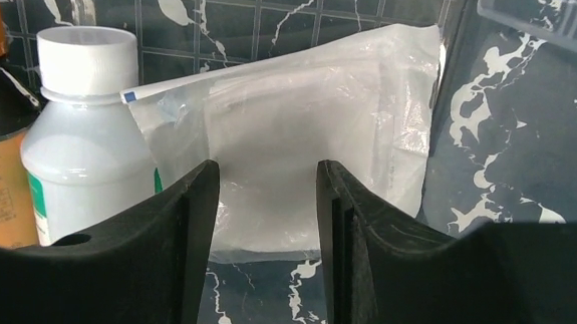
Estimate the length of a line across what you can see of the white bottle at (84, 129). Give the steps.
True size ≈ 3.6 cm
Opposite edges: (23, 140), (134, 122)
Apparent size = sqrt((134 - 23)^2 + (140 - 122)^2) = 112 px
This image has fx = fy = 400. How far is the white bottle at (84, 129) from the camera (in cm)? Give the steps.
Distance from the camera = focal length * true size / apparent size = 400 * 3.6 / 112 = 12.9 cm
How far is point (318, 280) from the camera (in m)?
0.196
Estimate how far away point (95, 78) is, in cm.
11.9
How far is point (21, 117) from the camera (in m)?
0.131
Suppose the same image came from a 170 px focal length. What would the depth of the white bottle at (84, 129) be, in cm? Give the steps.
Distance from the camera = focal length * true size / apparent size = 170 * 3.6 / 112 = 5.5 cm
